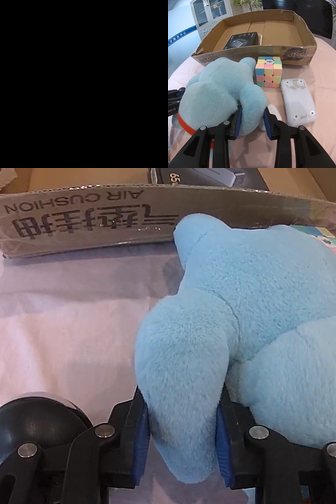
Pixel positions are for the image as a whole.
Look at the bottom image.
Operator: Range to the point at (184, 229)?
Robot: 15.0 cm.
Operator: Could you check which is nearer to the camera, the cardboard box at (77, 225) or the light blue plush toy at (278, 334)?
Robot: The light blue plush toy.
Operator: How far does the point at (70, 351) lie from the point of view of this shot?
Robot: 16.4 cm.
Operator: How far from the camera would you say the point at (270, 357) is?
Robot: 9.8 cm.
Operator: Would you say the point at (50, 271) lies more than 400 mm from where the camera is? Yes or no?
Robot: No.
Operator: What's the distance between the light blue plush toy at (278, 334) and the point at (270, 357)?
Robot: 1.1 cm.
